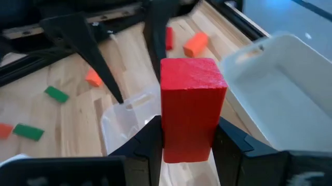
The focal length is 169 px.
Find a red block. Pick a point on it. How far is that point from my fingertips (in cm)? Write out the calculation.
Where the fingertips would meet: pixel (185, 122), depth ≈ 10.9 cm
Red block: pixel (189, 105), depth ≈ 7.8 cm
Forward = object depth - fingertip depth = 7.8 - 10.9 = -3.1 cm
Right of the fingertips ≈ -0.1 cm
Down from the fingertips ≈ -1.3 cm
Straight-line distance = √(forward² + right² + down²) = √((-3.1)² + (-0.1)² + (-1.3)²) = 3.4 cm
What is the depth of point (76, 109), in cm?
40.7
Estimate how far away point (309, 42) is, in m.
1.392
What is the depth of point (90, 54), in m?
0.135
